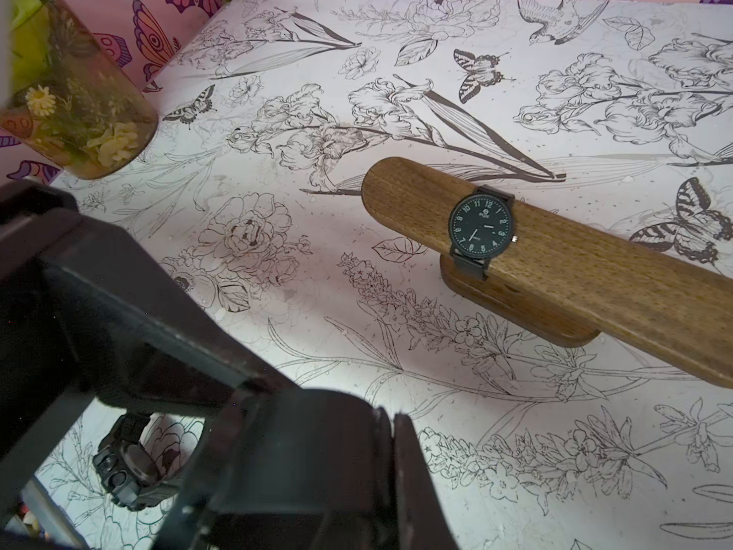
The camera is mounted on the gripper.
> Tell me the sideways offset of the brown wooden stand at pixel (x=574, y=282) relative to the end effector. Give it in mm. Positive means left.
-109
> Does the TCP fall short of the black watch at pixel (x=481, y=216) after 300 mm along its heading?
no
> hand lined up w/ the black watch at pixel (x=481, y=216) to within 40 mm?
no
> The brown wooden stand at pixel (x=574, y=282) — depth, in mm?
192
